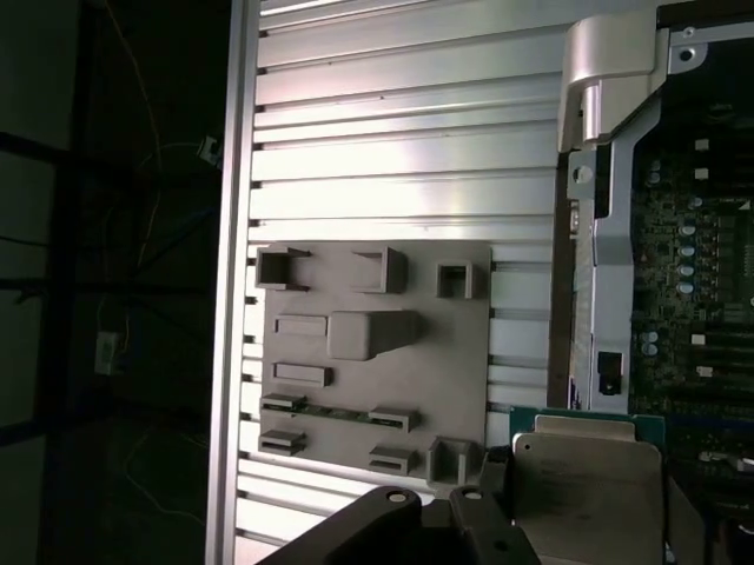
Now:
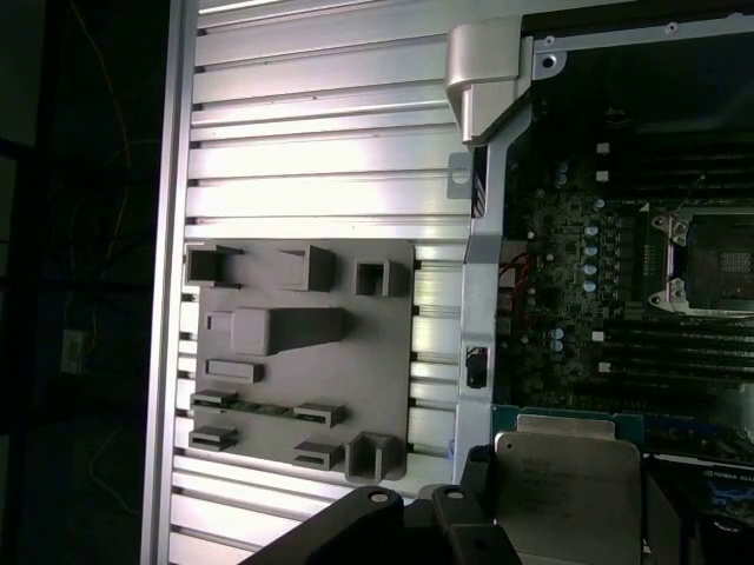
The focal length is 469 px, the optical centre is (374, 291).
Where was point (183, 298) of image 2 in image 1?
[246, 301]
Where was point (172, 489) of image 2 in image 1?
[237, 493]
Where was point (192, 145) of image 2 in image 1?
[255, 147]
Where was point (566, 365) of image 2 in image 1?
[659, 369]
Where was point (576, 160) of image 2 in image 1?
[668, 158]
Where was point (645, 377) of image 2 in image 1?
[746, 382]
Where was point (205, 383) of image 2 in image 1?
[272, 386]
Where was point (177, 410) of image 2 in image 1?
[241, 413]
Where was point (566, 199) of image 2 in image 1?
[657, 198]
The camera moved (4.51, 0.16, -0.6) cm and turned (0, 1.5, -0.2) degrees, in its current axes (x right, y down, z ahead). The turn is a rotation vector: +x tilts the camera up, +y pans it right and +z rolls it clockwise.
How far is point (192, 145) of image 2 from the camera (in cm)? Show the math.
Same point in image 1: (255, 147)
Lens distortion: small
With the camera's turn undone = (255, 147) rotated by (0, -1.5, 0.2) degrees = (242, 146)
Parallax in x = 242 − 192 = 50 px
Pixels from centre = 242 − 374 = -132 px
Depth = (focal length × move right − pixels from centre × move ahead) ÷ parallax = (469 × 4.51 − (-132) × (-0.6)) ÷ 50 = (2115.19 − 79.2) ÷ 50 = 2035.99 ÷ 50 = 40.7 cm
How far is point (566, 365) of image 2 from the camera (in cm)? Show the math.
Same point in image 1: (659, 369)
Lens distortion: small
With the camera's turn undone = (659, 369) rotated by (0, -1.5, 0.2) degrees = (642, 369)
Parallax in x = 642 − 566 = 76 px
Pixels from centre = 642 − 374 = 268 px
Depth = (focal length × move right − pixels from centre × move ahead) ÷ parallax = (469 × 4.51 − 268 × (-0.6)) ÷ 76 = (2115.19 − (-160.8)) ÷ 76 = 2275.99 ÷ 76 = 29.9 cm
